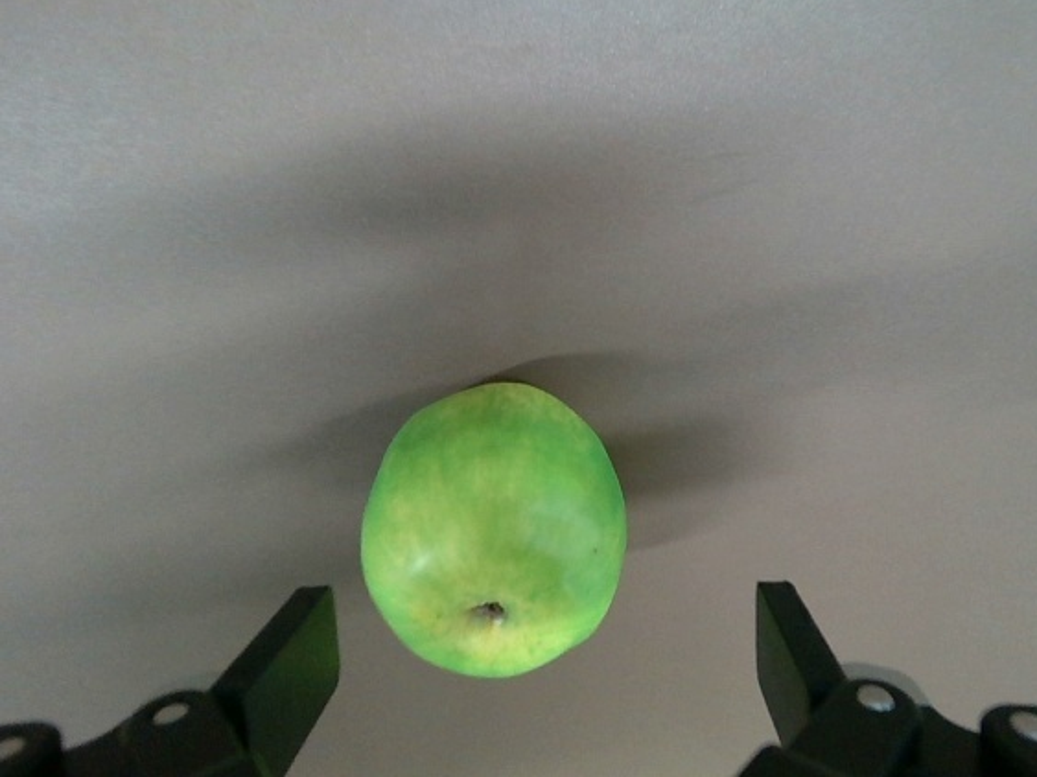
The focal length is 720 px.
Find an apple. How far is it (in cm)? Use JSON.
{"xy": [492, 529], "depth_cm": 18.5}
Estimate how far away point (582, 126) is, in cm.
20.8
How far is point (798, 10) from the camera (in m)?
0.197
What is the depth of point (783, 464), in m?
0.249
